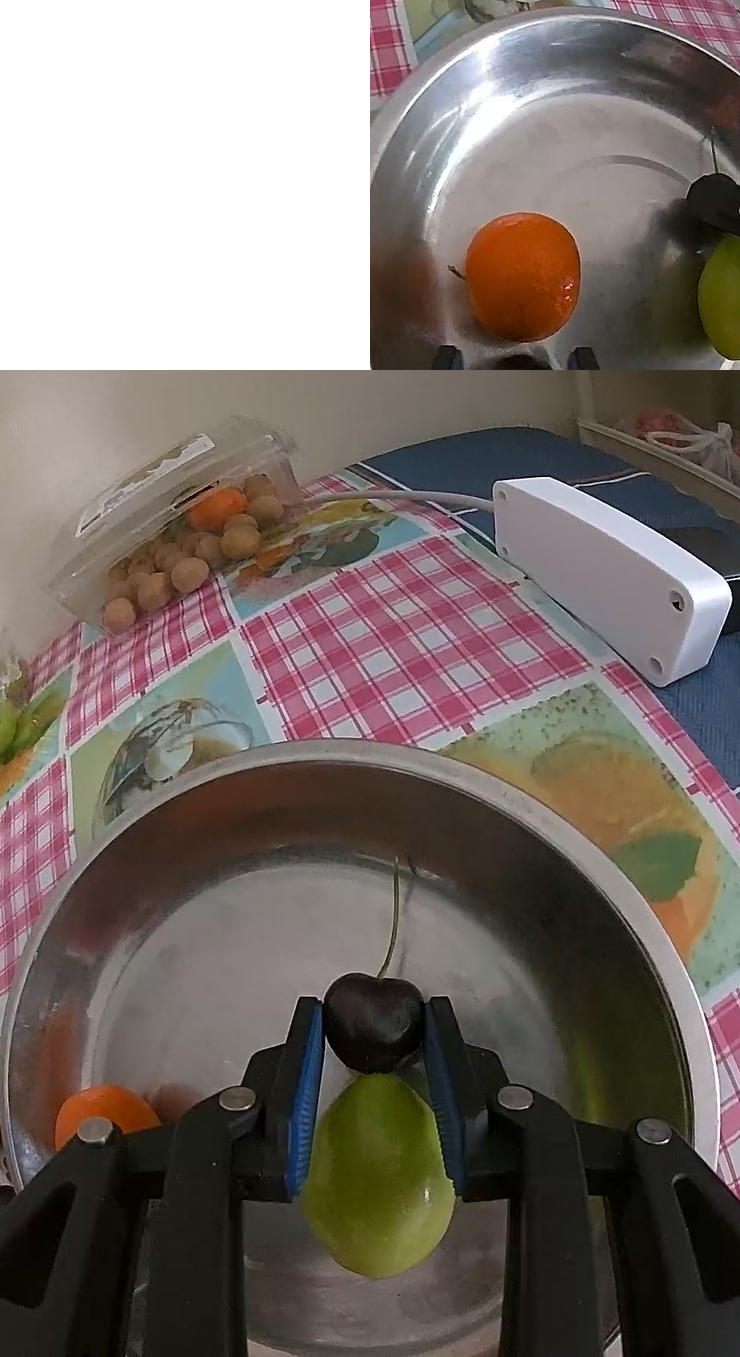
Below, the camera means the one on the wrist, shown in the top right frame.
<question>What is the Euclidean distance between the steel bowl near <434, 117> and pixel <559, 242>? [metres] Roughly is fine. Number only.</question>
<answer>0.06</answer>
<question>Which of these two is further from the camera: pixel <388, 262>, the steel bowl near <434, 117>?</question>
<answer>steel bowl near <434, 117></answer>
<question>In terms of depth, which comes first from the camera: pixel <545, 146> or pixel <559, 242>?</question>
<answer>pixel <559, 242></answer>
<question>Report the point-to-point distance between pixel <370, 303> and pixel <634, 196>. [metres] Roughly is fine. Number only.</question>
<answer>0.12</answer>
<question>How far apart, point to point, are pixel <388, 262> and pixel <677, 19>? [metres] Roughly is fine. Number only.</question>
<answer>0.23</answer>
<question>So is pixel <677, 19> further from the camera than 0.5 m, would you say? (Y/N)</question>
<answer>N</answer>
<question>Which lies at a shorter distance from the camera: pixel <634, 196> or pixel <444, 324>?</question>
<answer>pixel <444, 324></answer>
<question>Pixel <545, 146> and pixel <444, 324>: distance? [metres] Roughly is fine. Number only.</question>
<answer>0.08</answer>
